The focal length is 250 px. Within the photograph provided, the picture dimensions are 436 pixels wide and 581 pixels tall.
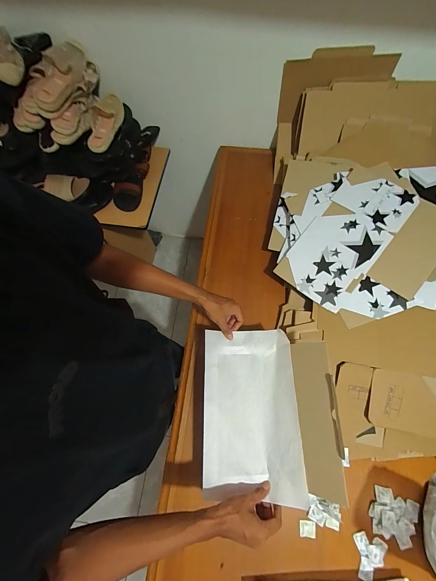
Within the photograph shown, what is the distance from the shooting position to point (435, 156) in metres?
0.812

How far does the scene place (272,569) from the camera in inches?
21.22

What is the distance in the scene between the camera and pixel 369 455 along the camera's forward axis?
608 mm

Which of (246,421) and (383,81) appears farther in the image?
(383,81)

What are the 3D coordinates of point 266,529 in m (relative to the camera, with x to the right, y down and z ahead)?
(0.084, 0.418, 0.436)

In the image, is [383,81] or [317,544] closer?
[317,544]

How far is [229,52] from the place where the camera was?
2.317 ft

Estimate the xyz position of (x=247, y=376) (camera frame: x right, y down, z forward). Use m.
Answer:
(0.069, 0.200, 0.580)

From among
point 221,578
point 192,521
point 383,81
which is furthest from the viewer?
point 383,81

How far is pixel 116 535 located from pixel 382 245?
83.2 cm

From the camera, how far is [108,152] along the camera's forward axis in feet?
2.468

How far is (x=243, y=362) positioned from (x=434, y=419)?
46.4cm

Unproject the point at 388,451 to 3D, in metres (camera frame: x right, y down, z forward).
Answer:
(0.416, 0.392, 0.606)

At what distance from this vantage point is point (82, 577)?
0.329m

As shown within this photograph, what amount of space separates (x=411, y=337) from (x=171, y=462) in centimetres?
67.1

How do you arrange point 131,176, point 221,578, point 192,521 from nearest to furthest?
point 192,521, point 221,578, point 131,176

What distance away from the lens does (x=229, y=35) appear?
25.58 inches

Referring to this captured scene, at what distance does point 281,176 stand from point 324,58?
1.030ft

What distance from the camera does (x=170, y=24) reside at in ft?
2.200

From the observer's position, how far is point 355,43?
651 millimetres

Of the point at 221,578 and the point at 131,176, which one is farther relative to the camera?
the point at 131,176

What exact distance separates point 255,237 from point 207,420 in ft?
1.872

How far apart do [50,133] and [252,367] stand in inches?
33.66
